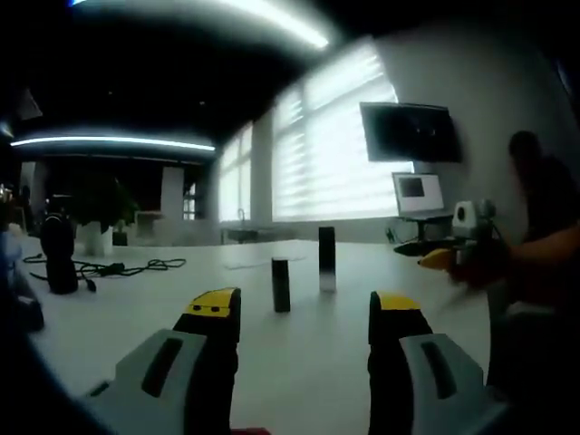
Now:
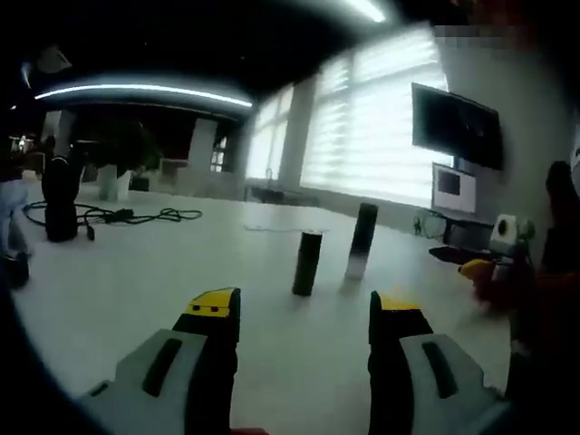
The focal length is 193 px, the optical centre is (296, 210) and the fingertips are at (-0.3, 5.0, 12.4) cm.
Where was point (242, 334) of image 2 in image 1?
[242, 335]
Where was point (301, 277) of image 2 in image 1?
[278, 297]
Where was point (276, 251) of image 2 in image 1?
[257, 282]
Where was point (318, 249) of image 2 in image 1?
[287, 271]
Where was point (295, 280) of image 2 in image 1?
[274, 300]
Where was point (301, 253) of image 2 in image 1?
[274, 277]
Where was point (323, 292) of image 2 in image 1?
[300, 306]
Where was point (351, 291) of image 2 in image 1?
[327, 303]
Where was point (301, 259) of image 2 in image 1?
[275, 282]
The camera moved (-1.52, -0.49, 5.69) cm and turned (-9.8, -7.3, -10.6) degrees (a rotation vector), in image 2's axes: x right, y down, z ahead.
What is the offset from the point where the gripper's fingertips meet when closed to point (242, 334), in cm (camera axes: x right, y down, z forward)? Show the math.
In image 1: (242, 335)
Lens distortion: too large to triangulate
Depth by eye ≈ 14.0 cm
Right of the camera ≈ -4.8 cm
Down from the camera ≈ 11.1 cm
From the fingertips = (right, down, depth) - fingertips = (-4.8, 11.1, 14.0) - (-0.3, 5.0, 12.4) = (-4.5, 6.1, 1.6) cm
Would closing now pinch that exact spot? no
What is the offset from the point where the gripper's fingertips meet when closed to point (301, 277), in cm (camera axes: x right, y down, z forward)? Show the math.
In image 1: (278, 297)
Lens distortion: too large to triangulate
Depth by eye ≈ 21.7 cm
Right of the camera ≈ 0.6 cm
Down from the camera ≈ 7.9 cm
From the fingertips = (right, down, depth) - fingertips = (0.6, 7.9, 21.7) - (-0.3, 5.0, 12.4) = (0.9, 2.9, 9.3) cm
Would closing now pinch that exact spot? no
